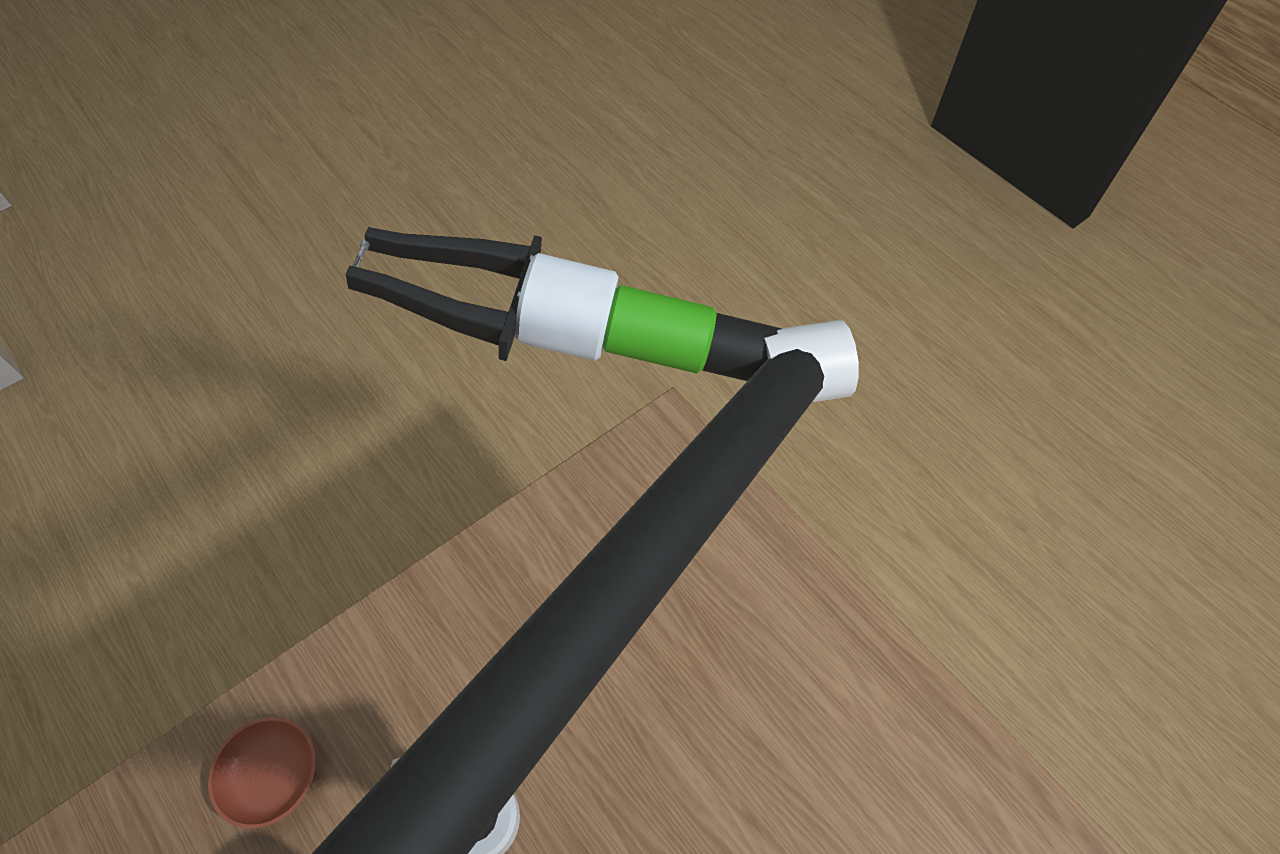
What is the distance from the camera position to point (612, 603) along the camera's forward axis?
39.5 cm

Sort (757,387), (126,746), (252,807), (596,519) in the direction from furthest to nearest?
(126,746) > (596,519) > (252,807) > (757,387)

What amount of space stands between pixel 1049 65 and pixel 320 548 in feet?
6.093

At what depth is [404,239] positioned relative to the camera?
0.616 meters

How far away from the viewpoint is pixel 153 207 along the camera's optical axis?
6.995 ft

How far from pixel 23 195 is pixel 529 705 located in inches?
95.41

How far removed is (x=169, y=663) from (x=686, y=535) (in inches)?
58.08

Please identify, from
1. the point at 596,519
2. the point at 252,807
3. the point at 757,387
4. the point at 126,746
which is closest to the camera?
the point at 757,387

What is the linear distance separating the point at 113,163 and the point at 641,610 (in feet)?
7.740

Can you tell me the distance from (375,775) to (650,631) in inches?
11.09

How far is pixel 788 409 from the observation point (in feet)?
1.809

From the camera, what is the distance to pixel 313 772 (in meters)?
0.769

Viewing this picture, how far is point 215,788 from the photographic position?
76.5 centimetres

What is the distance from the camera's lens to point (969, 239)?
2103 millimetres

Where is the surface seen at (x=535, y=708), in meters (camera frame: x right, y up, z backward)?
(-0.042, -0.112, -0.348)

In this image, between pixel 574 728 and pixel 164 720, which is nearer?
pixel 574 728

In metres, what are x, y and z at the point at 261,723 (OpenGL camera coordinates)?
(-0.343, -0.268, -0.791)

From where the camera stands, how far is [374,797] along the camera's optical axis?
0.309m

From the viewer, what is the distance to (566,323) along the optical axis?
0.590m

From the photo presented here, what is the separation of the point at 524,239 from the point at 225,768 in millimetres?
1515

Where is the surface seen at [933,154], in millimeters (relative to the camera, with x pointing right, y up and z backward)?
(755, 701, -2248)

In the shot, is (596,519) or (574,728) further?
(596,519)
